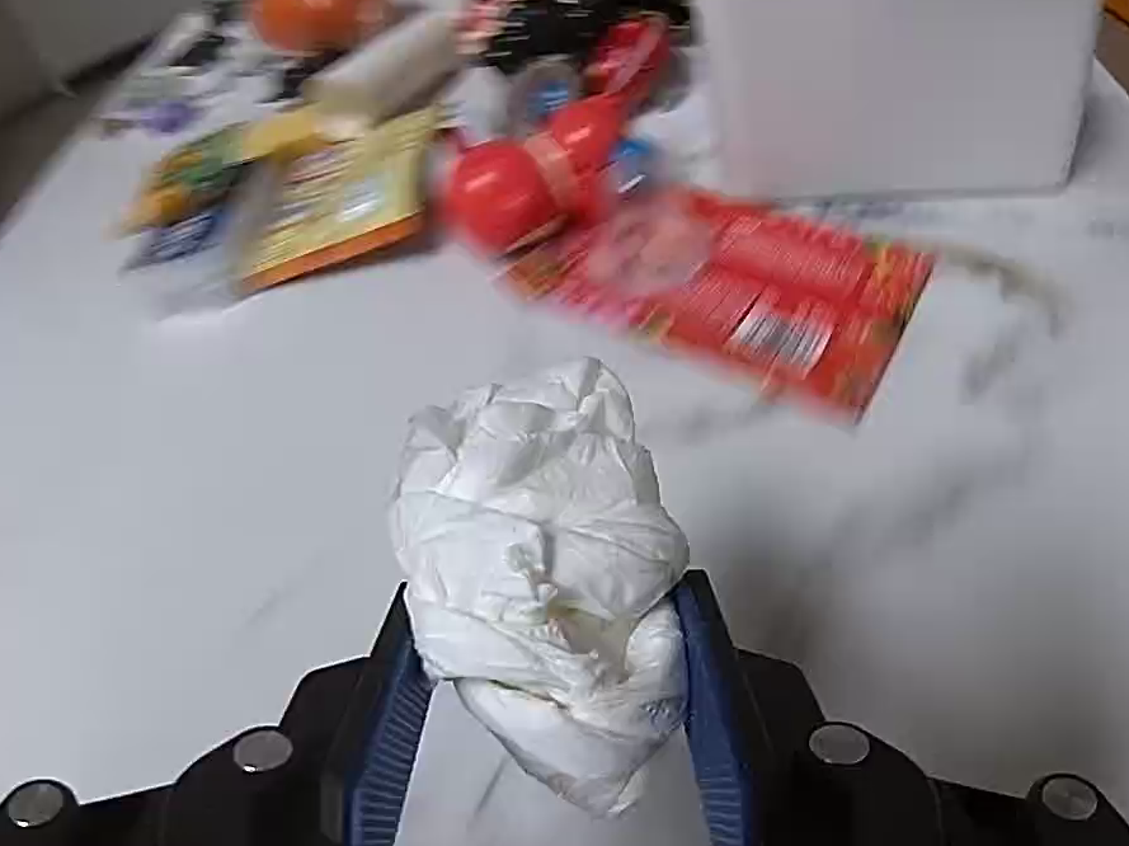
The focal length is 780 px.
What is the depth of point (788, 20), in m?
0.242
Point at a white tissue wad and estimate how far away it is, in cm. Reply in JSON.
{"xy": [544, 554], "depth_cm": 10.8}
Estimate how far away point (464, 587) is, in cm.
10.6
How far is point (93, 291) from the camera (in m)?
0.417
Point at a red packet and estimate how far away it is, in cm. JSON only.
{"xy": [798, 302], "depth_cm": 27.2}
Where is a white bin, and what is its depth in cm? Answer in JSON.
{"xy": [897, 27], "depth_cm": 23.7}
